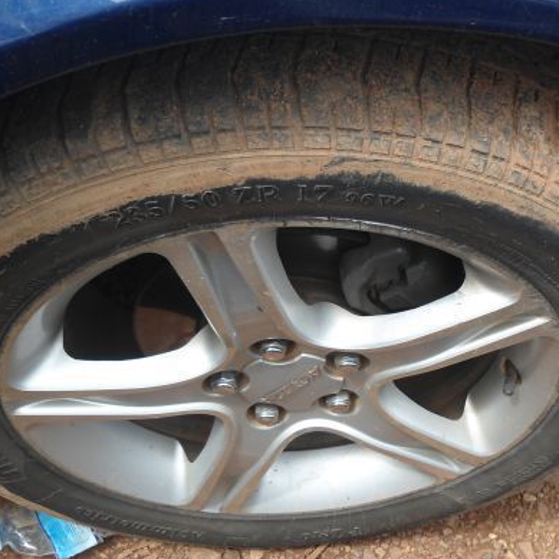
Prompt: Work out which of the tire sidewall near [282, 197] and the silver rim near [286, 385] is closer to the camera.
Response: I'd say the tire sidewall.

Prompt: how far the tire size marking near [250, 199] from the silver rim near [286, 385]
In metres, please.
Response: I'd say 0.240 metres.

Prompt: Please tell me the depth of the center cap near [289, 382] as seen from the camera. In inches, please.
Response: 44.2 inches.

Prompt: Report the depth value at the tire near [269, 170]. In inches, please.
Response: The depth is 36.0 inches.

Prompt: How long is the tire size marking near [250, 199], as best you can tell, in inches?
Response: Around 8.6 inches, longest side.

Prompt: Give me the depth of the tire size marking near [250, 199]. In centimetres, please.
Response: The depth is 93.4 centimetres.

